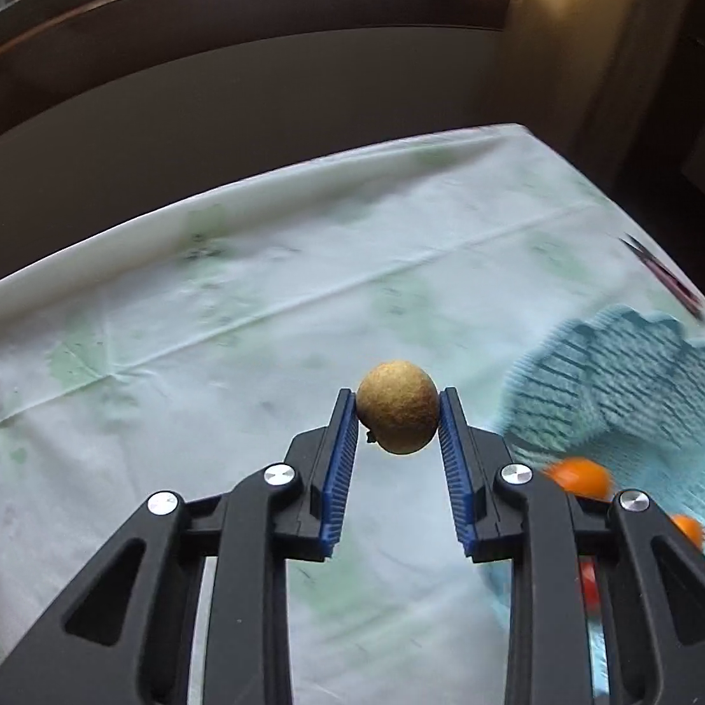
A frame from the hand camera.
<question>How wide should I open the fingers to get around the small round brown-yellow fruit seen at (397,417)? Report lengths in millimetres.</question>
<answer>24 millimetres</answer>
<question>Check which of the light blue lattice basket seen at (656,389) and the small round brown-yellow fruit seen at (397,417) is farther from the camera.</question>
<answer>the light blue lattice basket</answer>
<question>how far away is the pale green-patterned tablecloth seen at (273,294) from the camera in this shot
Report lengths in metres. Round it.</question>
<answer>0.24 metres</answer>
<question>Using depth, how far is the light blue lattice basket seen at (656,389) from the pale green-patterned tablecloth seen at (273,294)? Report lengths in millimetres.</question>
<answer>257 millimetres</answer>
